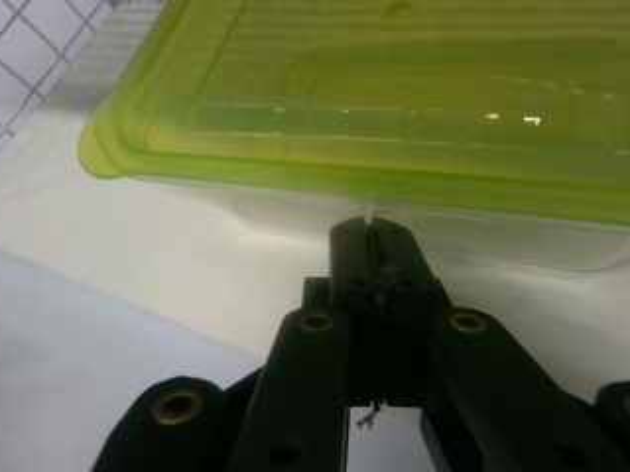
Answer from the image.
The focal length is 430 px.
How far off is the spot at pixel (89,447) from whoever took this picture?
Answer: Around 14.6 cm
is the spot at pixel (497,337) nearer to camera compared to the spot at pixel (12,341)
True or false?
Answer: True
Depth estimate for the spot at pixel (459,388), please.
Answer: Around 6.1 cm
